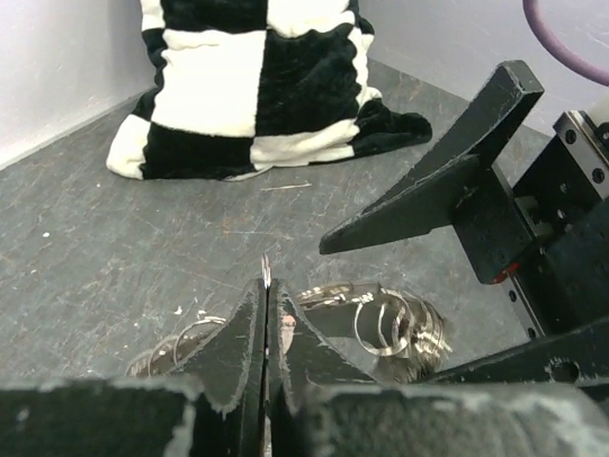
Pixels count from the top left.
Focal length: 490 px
Subtracting the depth of the surface at column 481, row 287 from that of the surface at column 54, row 115 gives 126 millimeters.
The surface at column 518, row 244 appears at a camera distance of 220 millimeters.
In camera coordinates, the surface at column 298, row 272 has a depth of 563 millimeters.
The direct distance between the surface at column 298, row 272 and the surface at column 481, row 287 works out to 210 millimeters.
From where the picture was taken, the surface at column 24, row 256 is about 546 millimeters away.
Looking through the camera, the surface at column 19, row 265 is about 537 millimeters away.
The surface at column 30, row 170 lies at roughly 639 millimeters from the camera.
